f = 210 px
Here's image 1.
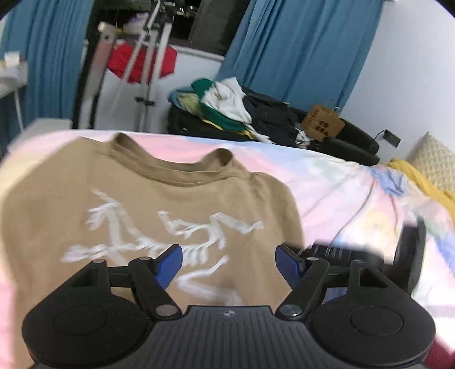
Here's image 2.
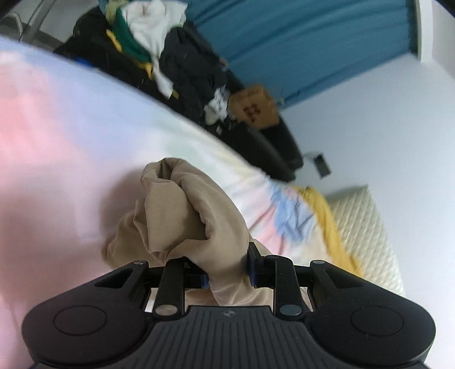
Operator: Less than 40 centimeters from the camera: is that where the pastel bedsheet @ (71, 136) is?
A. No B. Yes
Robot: B
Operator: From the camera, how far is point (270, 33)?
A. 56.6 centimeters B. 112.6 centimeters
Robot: B
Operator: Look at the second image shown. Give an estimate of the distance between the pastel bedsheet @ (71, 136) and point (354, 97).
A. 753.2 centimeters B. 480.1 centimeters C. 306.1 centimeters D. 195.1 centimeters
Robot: D
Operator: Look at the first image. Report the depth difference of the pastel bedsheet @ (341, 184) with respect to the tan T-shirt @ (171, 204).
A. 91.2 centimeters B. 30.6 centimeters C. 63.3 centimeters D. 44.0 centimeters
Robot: B
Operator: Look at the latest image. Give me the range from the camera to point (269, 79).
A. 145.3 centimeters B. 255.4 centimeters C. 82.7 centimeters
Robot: A
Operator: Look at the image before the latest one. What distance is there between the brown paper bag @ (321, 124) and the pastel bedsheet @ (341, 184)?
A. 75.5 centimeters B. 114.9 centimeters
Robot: B
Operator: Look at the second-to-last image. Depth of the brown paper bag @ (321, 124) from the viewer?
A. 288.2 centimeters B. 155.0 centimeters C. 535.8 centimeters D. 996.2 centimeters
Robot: B
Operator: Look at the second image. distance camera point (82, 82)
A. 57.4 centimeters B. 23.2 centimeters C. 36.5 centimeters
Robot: B
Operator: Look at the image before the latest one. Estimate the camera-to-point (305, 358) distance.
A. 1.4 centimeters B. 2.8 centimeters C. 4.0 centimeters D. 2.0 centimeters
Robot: C
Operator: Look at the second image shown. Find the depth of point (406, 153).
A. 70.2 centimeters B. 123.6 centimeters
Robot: B
